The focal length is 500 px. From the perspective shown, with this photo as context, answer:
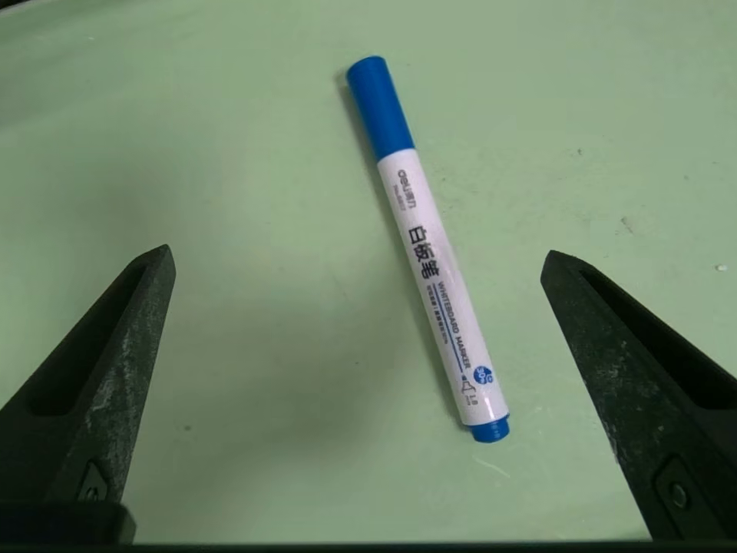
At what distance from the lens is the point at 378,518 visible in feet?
0.59

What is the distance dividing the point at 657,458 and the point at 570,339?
0.109 feet

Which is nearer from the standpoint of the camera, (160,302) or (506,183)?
(160,302)

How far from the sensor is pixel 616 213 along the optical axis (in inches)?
7.70

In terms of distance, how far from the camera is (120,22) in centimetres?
19.6

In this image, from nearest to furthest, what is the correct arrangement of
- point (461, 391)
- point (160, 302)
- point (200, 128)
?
1. point (160, 302)
2. point (461, 391)
3. point (200, 128)

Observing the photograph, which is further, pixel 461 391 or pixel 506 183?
pixel 506 183

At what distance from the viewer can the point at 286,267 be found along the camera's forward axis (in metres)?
0.19

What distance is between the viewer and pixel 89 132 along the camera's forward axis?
0.628 feet

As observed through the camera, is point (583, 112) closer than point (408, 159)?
No

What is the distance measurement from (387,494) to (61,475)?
13.9 centimetres

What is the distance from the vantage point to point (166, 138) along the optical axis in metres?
0.19

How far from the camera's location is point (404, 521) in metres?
0.18

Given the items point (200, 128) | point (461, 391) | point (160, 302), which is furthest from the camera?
point (200, 128)

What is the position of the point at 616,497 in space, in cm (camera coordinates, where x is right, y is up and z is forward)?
(8.8, -7.9, 18.5)

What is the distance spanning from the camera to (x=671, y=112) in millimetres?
201

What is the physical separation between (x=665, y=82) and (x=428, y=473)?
17.4 cm

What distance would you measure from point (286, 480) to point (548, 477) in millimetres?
95

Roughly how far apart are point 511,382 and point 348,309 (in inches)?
2.58

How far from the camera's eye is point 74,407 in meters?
0.07

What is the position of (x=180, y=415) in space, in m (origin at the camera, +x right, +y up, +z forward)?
(-0.072, -0.053, 0.181)

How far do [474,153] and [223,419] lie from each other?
0.14 metres

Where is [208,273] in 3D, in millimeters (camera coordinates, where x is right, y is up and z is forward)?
(-62, 1, 187)
